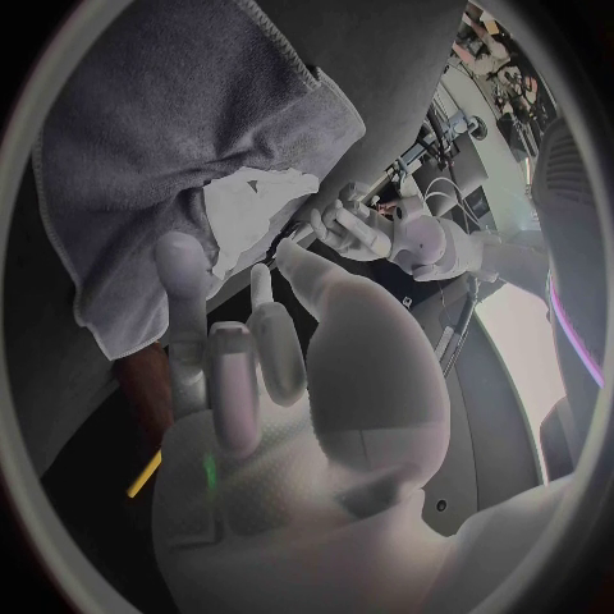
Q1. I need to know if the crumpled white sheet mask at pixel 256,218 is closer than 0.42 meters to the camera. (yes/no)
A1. Yes

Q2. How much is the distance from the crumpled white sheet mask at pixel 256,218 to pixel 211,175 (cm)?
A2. ~11.2 centimeters

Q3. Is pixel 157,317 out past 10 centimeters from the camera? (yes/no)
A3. Yes

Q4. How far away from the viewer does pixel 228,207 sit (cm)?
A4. ~14.7 centimeters

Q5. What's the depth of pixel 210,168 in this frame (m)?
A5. ~0.095 meters

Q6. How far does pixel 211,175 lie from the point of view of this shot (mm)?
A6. ~96 millimeters

